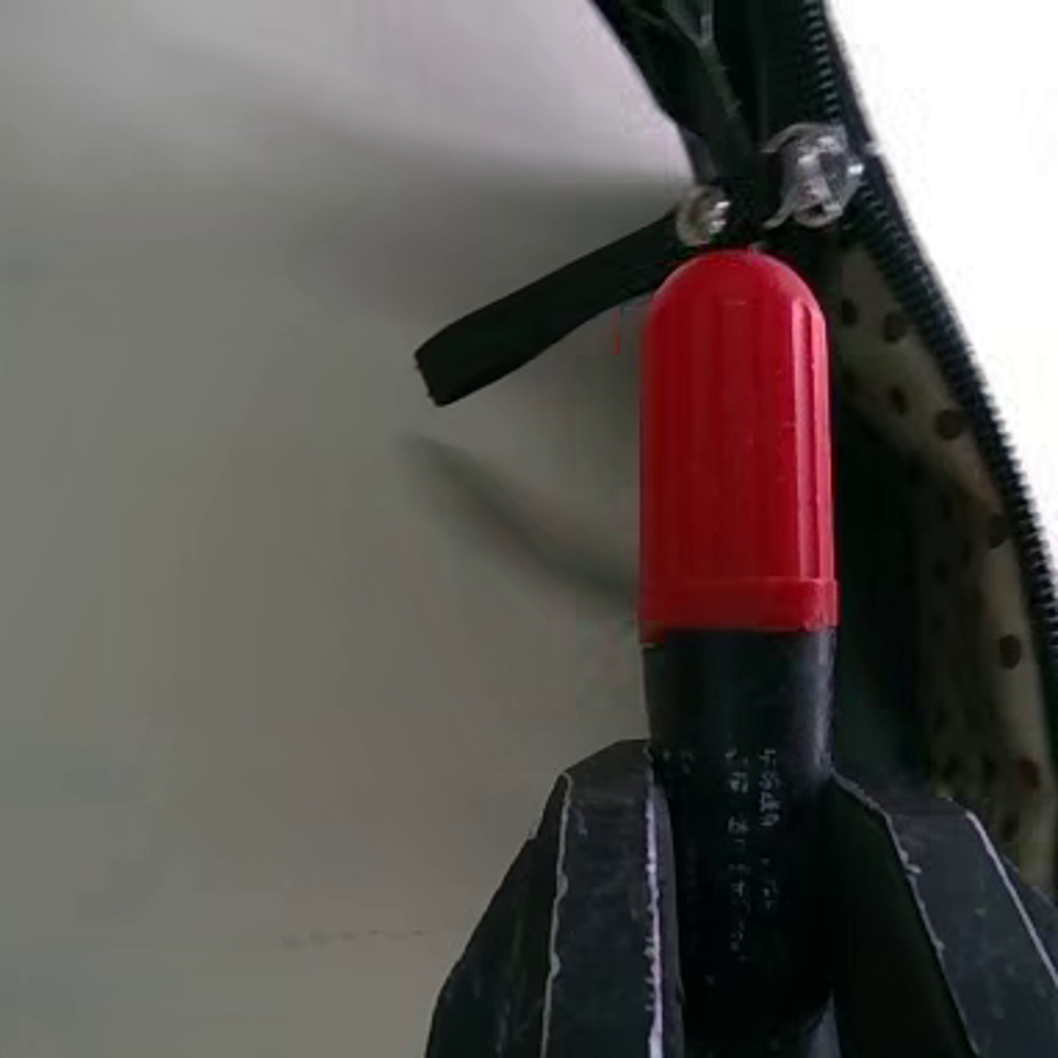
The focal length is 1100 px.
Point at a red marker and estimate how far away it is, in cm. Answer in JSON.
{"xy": [735, 447], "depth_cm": 9.2}
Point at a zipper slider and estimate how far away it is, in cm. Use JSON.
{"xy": [804, 173], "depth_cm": 13.5}
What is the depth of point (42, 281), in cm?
16.0
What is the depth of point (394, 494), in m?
0.180
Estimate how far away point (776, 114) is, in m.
0.140
